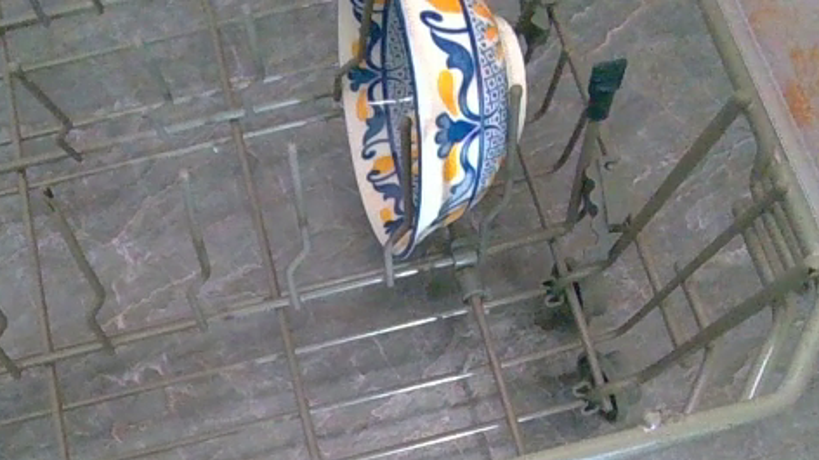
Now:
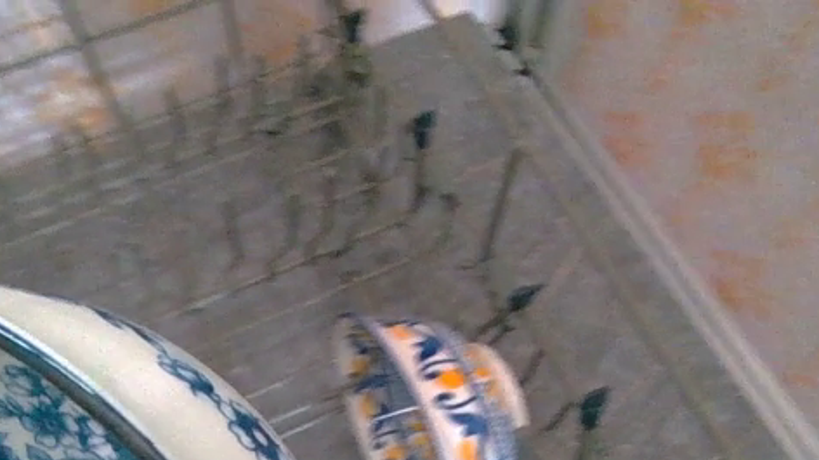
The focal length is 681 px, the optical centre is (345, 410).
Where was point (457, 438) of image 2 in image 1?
[438, 66]
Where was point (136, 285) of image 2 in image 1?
out of view
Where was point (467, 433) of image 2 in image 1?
[451, 64]
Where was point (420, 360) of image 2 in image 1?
out of view
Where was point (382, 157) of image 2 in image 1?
out of view
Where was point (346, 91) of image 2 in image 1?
out of view
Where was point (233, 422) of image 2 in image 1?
moved
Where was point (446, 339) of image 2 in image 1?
out of view
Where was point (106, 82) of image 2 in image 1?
out of view
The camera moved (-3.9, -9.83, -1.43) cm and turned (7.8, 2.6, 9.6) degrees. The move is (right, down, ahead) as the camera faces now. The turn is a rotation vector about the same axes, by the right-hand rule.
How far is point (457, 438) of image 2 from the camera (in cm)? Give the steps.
In image 1: (438, 66)
Lens distortion: small
Without the rotation = (438, 66) rotated by (-7.8, -2.6, -9.6) degrees = (355, 169)
Parallax in y = 169 - 438 = -269 px
Pixels from centre = 169 - 410 = -241 px
Depth = (focal length · move down - pixels from centre · move ahead) / parallax = (681 · (-9.83) - (-241) · (-1.43)) / (-269) = (-6694.23 - 344.63) / (-269) = -7038.86 / (-269) = 26.2 cm
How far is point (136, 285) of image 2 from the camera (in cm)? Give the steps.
In image 1: out of view, so can't triangulate
Depth by eye ≈ 44.2 cm
